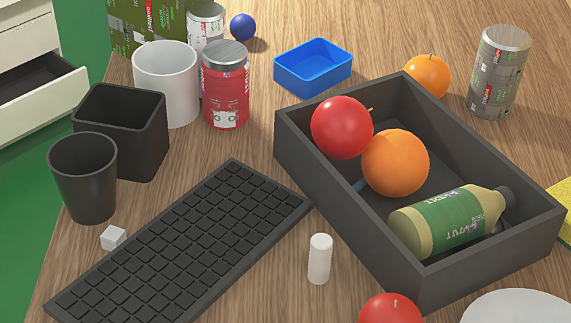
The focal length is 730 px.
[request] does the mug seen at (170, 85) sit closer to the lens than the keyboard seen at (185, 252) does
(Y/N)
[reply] N.
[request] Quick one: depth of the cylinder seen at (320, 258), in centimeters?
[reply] Approximately 77.2 cm.
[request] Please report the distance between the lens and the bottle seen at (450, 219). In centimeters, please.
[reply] Approximately 77.6 cm.
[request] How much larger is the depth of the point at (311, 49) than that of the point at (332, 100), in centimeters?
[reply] Approximately 26.9 cm.
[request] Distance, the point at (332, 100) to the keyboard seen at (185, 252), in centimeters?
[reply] Approximately 24.4 cm.
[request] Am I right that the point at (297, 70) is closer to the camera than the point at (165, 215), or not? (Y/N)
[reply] N.
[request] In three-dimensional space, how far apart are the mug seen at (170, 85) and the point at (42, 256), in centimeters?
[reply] Approximately 95.2 cm.
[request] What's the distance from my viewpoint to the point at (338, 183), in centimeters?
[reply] Approximately 81.8 cm.
